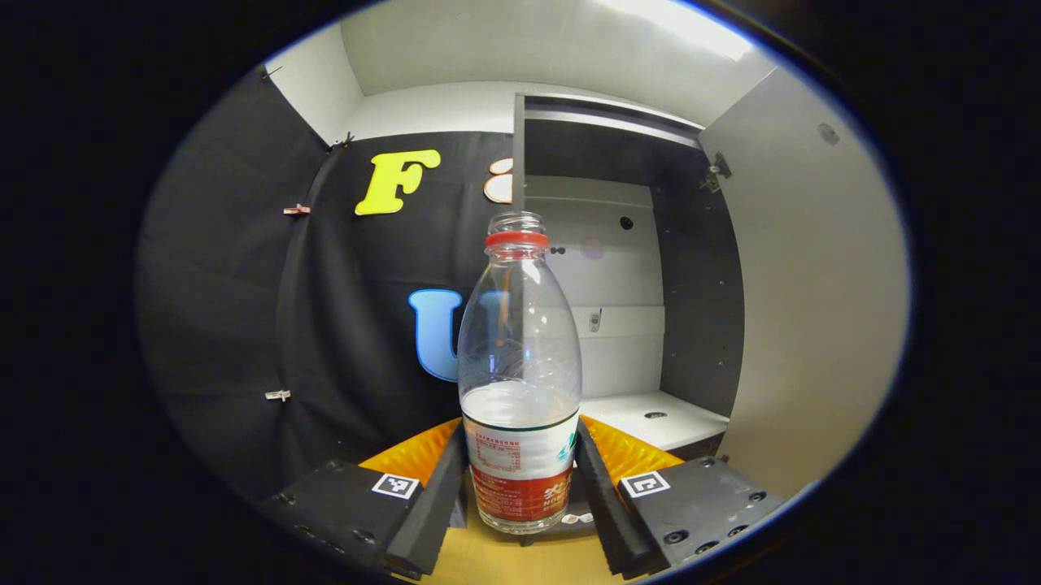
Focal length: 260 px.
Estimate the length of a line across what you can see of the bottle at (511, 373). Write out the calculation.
True size ≈ 5.7 cm
Endpoints: (457, 375), (582, 371)
Apparent size = sqrt((582 - 457)^2 + (375 - 371)^2) = 125 px
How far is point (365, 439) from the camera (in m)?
0.631
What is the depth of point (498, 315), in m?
0.108
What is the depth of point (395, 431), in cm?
65.3
